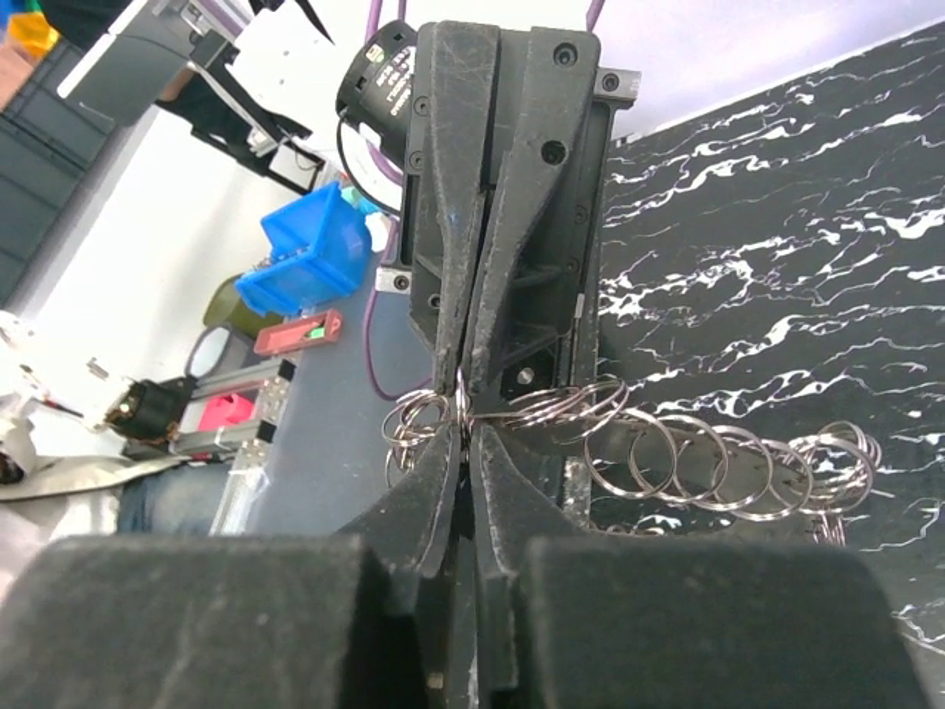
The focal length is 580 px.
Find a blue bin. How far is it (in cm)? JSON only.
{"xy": [319, 237], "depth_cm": 88.9}
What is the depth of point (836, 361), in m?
0.469
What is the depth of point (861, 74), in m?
0.585
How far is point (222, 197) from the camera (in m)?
2.543
